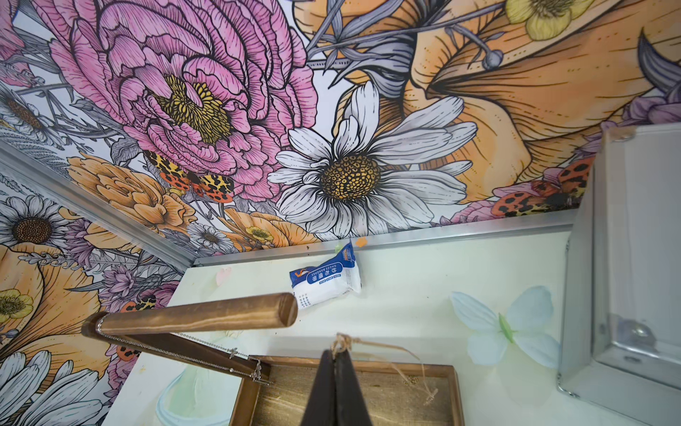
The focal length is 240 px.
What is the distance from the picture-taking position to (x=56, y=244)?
21.03 inches

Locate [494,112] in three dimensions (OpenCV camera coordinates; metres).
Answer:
(0.167, -0.107, 0.247)

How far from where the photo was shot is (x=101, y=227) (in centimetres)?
60.2

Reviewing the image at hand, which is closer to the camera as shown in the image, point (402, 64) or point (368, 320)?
point (402, 64)

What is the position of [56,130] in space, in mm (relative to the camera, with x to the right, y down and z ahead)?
(-476, -148, 409)

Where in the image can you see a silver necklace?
(178, 354)

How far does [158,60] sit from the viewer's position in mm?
277

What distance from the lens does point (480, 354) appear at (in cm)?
27.7

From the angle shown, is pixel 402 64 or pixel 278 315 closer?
pixel 278 315

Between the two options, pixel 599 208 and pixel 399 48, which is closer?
pixel 599 208

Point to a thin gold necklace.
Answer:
(387, 346)

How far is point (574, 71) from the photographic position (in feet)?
0.688

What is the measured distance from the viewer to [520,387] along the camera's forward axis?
246 millimetres

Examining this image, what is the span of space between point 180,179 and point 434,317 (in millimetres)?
483

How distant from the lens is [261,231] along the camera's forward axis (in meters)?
0.544

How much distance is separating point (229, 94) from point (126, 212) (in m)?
0.526

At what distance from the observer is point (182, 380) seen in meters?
0.478

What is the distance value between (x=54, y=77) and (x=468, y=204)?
60.3 cm

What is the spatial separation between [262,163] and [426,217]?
0.278 metres
